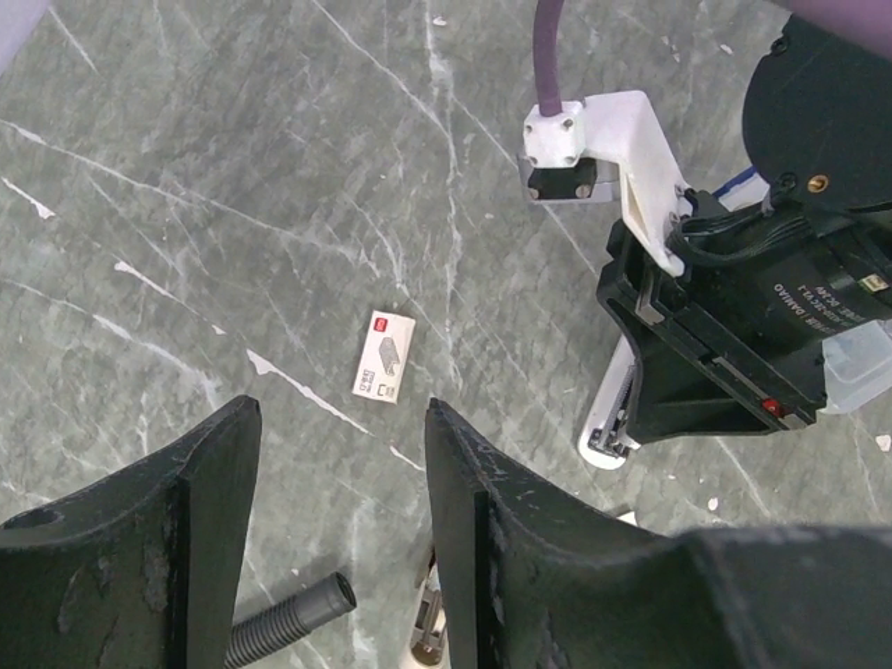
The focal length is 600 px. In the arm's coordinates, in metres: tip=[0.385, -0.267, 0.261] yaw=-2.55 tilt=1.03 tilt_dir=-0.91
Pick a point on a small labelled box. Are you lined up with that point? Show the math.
Small labelled box: at (389, 328)
Going straight down, the gripper lands at: (396, 416)
Gap right in the picture ≈ -0.003 m
Gap up in the picture ≈ 0.055 m
Picture right, in the arm's axes = (cos(yaw), sin(yaw)) = (cos(-2.55), sin(-2.55)) = (-0.830, -0.558)
Picture up, in the arm's axes = (-sin(yaw), cos(yaw)) = (0.558, -0.830)
Move = gap right × picture right + gap up × picture up = -0.003 × (-0.830, -0.558) + 0.055 × (0.558, -0.830) = (0.033, -0.044) m
Goal = tip + move = (0.385, -0.267) + (0.033, -0.044) = (0.418, -0.311) m
Length of the move = √(0.033² + (-0.044)²) = 0.055 m
Lined up (within 0.02 m)? 0.055 ≥ 0.02, so no
